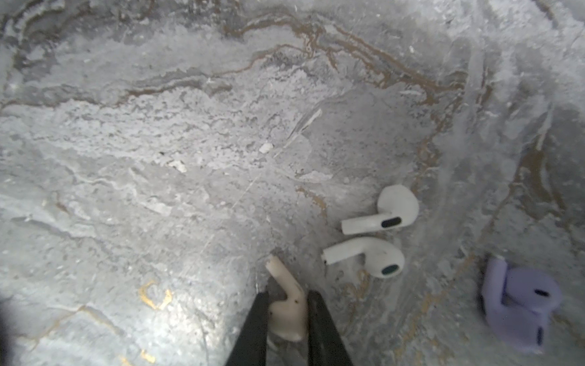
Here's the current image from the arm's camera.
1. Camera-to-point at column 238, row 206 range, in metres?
0.101
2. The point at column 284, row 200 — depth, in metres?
0.102
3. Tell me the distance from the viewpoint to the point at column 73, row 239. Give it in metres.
0.099
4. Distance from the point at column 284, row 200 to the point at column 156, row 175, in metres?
0.059
